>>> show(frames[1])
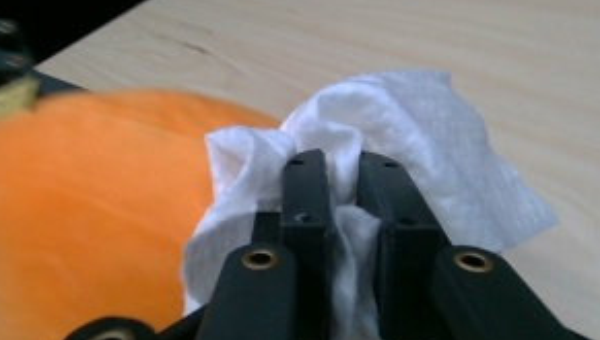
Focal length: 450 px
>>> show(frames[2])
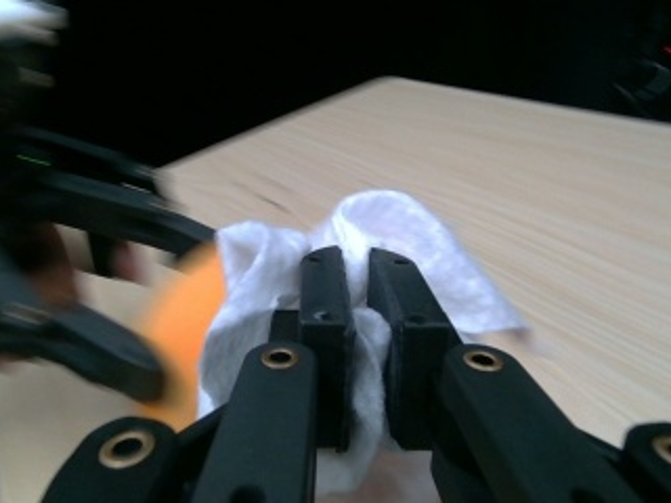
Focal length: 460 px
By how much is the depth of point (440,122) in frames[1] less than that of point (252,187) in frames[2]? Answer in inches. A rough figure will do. 14
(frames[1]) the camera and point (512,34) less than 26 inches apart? Yes
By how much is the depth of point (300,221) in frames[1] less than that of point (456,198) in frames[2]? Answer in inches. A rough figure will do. 13
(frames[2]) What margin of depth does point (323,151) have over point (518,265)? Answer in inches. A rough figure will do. 8
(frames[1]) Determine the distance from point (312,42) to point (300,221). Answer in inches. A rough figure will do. 11
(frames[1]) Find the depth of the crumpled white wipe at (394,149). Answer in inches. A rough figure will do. 4
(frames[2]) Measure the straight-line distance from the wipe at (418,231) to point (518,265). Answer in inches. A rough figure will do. 9
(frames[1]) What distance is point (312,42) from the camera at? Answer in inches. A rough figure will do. 13
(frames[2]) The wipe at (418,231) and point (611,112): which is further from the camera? point (611,112)
